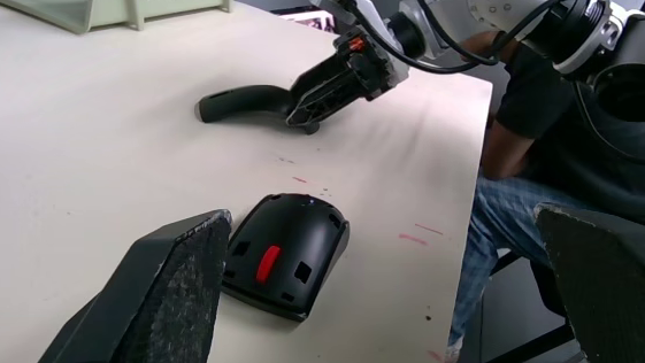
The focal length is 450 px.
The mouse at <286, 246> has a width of 5.5 cm.
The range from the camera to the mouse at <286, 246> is 24.0 cm.
